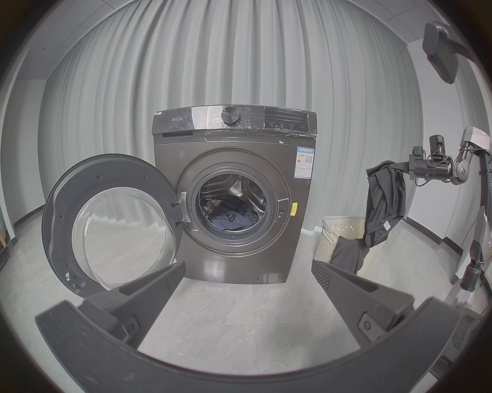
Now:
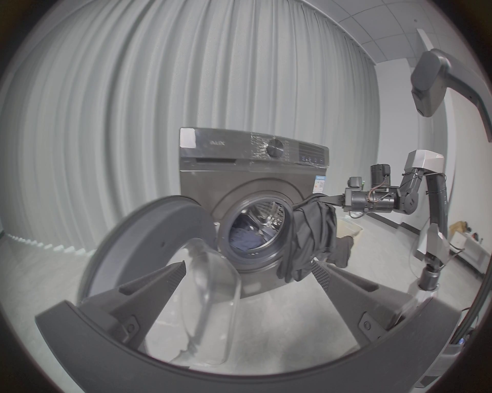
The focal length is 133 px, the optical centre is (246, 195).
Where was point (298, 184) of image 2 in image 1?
[271, 156]
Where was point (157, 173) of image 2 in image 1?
hidden
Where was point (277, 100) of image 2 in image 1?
[286, 82]
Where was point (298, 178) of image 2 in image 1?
[270, 149]
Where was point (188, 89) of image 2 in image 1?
[194, 84]
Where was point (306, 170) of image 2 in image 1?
[280, 139]
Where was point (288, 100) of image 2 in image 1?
[298, 80]
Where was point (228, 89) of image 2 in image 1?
[232, 78]
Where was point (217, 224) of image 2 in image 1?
[184, 194]
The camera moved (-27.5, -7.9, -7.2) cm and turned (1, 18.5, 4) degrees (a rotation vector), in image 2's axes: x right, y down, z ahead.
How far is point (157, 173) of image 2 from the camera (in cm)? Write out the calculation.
In image 1: hidden, so can't triangulate
Estimated depth ≈ 78.3 cm
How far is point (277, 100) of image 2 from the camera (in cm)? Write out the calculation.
In image 1: (286, 82)
Lens distortion: too large to triangulate
Estimated depth ≈ 92.7 cm
